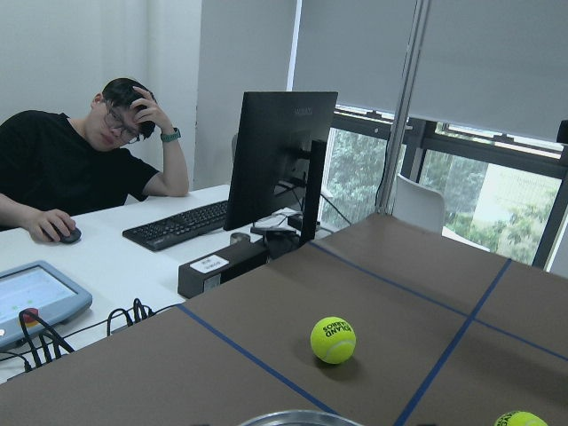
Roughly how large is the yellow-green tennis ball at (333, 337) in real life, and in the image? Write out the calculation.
Real size ≈ 7.4 cm
Edge pixels: (333, 317), (333, 363)
Apparent size = 363 − 317 = 46 px
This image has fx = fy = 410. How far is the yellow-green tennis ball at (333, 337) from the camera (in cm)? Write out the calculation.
Distance = focal length × real size ÷ apparent size = 410 × 7.4 ÷ 46 = 66.0 cm
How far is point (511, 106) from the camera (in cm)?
213.3
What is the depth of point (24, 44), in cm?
197.2
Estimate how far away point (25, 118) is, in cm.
124.4
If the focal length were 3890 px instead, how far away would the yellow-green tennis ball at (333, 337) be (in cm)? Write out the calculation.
Distance = focal length × real size ÷ apparent size = 3890 × 7.4 ÷ 46 = 625.8 cm
